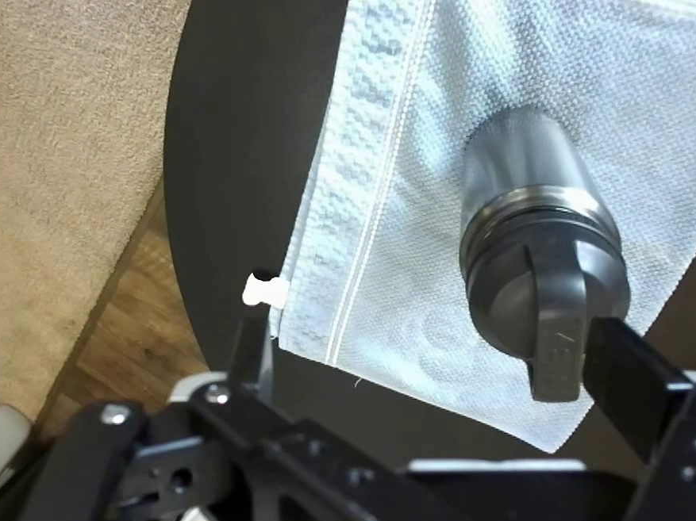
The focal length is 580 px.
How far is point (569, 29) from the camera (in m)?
0.421
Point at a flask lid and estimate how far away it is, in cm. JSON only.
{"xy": [552, 294], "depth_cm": 24.2}
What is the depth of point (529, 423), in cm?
60.5
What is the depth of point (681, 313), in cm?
52.4
